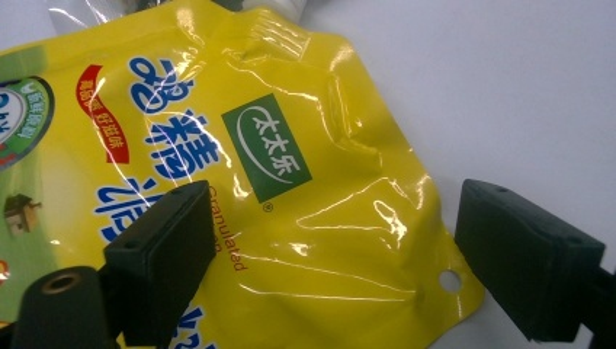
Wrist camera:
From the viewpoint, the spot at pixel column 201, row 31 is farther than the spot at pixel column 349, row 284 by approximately 28 mm.
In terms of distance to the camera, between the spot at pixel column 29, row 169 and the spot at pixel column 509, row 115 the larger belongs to the spot at pixel column 509, row 115.
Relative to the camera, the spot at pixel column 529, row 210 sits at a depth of 70 mm.
